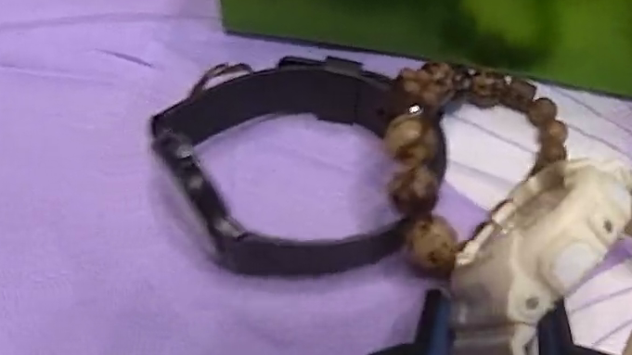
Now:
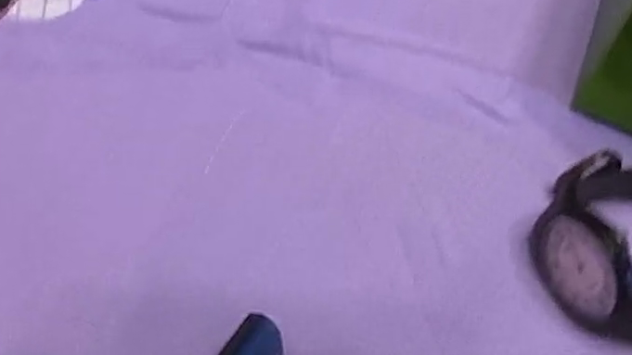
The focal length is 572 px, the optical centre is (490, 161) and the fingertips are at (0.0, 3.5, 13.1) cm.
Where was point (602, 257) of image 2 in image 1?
[181, 184]
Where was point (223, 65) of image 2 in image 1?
out of view
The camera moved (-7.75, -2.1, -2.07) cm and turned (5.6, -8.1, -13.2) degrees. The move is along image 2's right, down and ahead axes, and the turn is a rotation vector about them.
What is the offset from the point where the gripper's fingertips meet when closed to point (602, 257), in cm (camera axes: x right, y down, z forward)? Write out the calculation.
In image 1: (181, 184)
Lens distortion: too large to triangulate
Estimated depth: about 13.5 cm
Right of the camera = (x - centre x) * depth / focal length = (602 - 490) * 13.5 / 572 = 2.6 cm
Down from the camera = (y - centre y) * depth / focal length = (257 - 161) * 13.5 / 572 = 2.3 cm
From the fingertips = (right, down, depth) - fingertips = (2.6, 2.3, 13.5) - (0.0, 3.5, 13.1) = (2.6, -1.2, 0.4) cm
Between the fingers? maybe
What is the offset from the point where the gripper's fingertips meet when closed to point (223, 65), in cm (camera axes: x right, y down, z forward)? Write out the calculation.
In image 1: out of view, so can't triangulate
Estimated depth: about 16.8 cm
Right of the camera: about -8.6 cm
Down from the camera: about -3.1 cm
From the fingertips = (right, down, depth) - fingertips = (-8.6, -3.1, 16.8) - (0.0, 3.5, 13.1) = (-8.6, -6.6, 3.7) cm
Between the fingers? no
